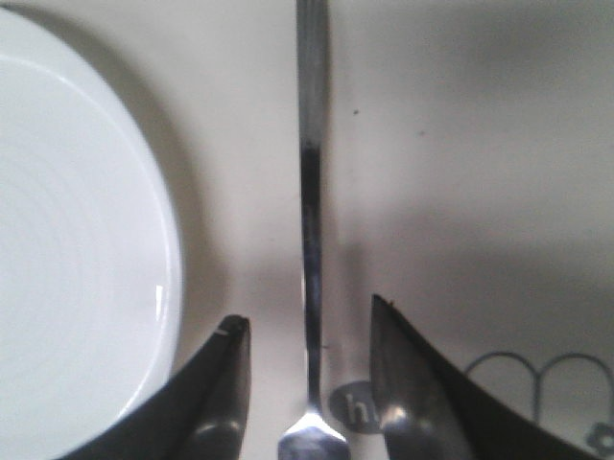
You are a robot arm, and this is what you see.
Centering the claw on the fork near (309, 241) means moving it 0.00 meters to the left and 0.01 meters up.
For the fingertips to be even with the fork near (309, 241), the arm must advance 0.05 meters.
